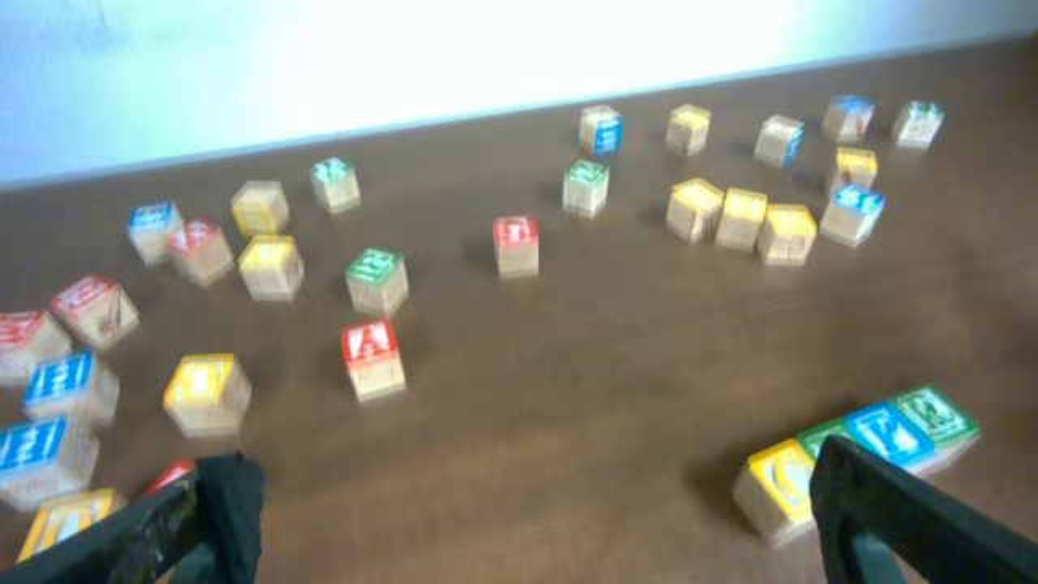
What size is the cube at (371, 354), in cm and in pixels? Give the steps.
Actual size ≈ 4.4 cm
Edges: (364, 323), (380, 394)
Size in pixels = √((380 − 364)² + (394 − 323)²) = 73 px
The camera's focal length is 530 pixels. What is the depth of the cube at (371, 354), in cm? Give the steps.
Depth = focal length × actual size ÷ size in pixels = 530 × 4.4 ÷ 73 = 31.9 cm
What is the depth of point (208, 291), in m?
0.40
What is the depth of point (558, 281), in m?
0.40
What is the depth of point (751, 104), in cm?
63.0
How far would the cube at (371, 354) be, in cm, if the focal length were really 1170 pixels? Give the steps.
Depth = focal length × actual size ÷ size in pixels = 1170 × 4.4 ÷ 73 = 70.5 cm
